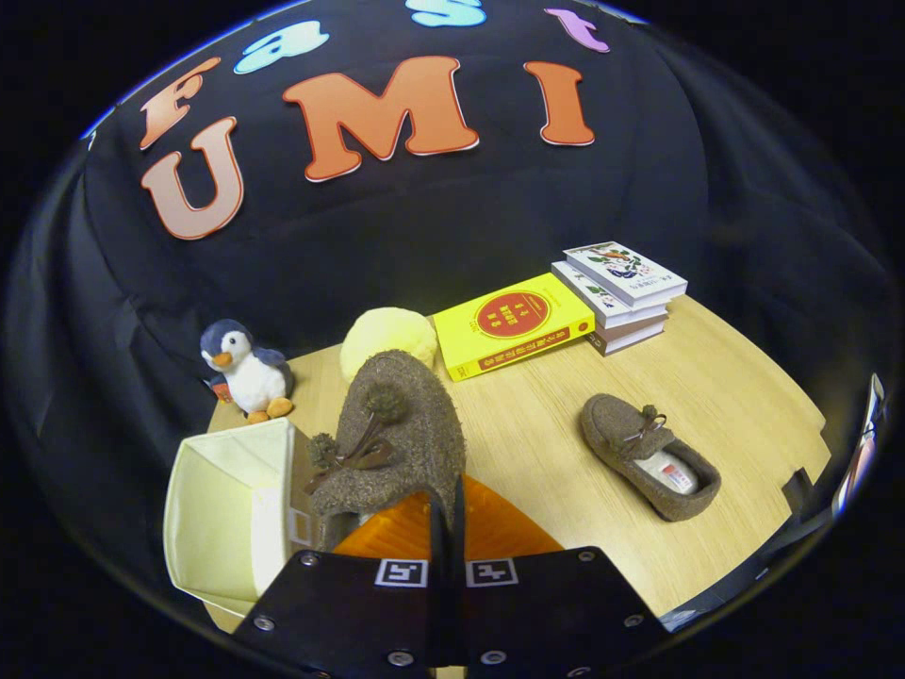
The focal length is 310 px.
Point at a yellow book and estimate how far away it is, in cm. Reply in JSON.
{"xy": [511, 325], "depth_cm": 51.5}
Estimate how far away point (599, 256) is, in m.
0.593
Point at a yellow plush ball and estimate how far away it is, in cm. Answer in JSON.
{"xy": [388, 339], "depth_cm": 45.9}
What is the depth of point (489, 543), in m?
0.082
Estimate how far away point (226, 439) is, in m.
0.287
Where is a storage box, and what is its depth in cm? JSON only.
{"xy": [228, 509], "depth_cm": 29.2}
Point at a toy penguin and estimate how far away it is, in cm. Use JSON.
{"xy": [247, 370], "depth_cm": 47.3}
